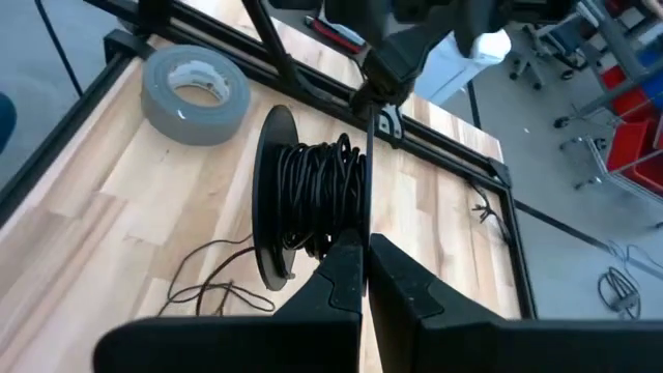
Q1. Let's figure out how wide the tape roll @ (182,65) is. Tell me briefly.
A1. Roughly 12.9 cm.

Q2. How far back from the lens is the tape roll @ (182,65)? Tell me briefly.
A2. Maybe 44.8 cm.

